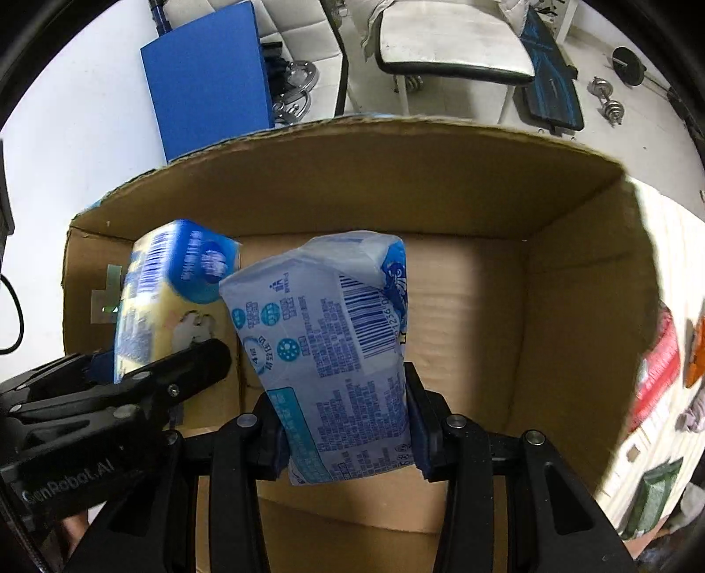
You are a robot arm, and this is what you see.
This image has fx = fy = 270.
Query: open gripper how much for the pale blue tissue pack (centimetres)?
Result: 5 centimeters.
